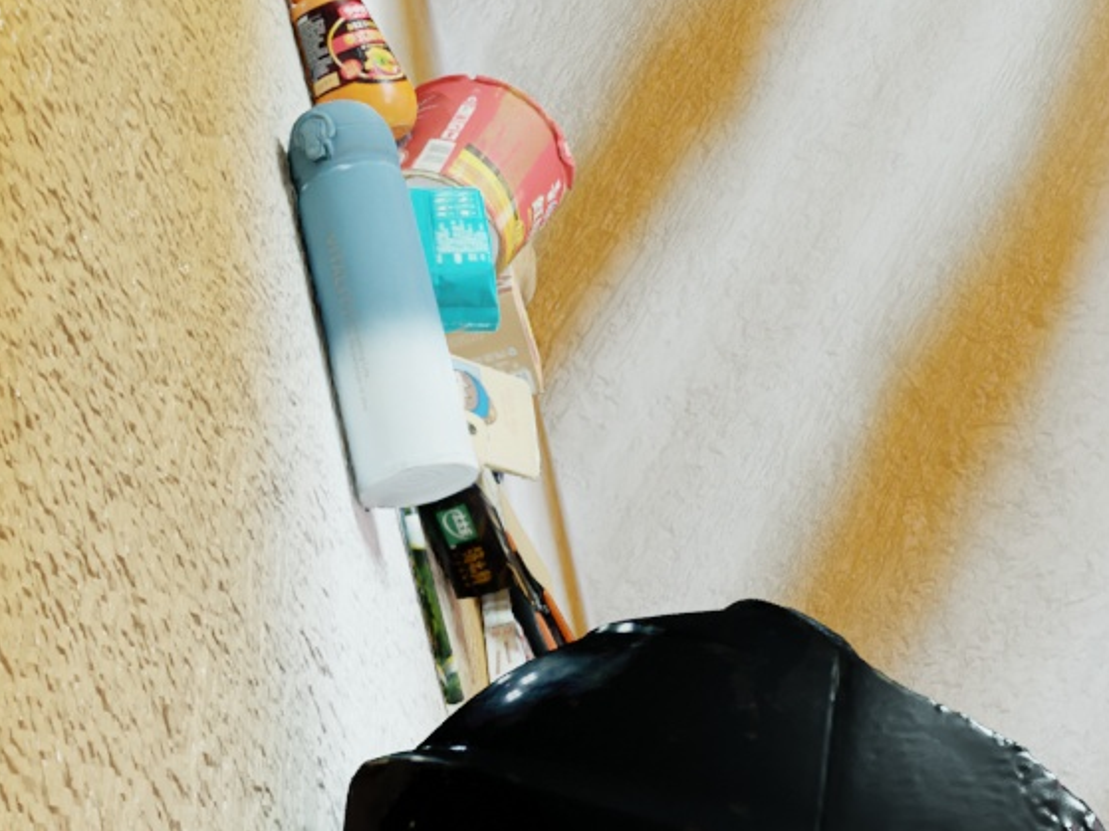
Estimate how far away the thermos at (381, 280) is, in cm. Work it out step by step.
Edges: (327, 103), (423, 505)
Actual span across the line of sight: about 22.0 cm
Apparent span = sqrt((423 - 327)^2 + (505 - 103)^2) = 413 px
Focal length: about 1820 px
Depth = focal length * actual span / apparent span = 1820 * 22.0 / 413 = 96.9 cm
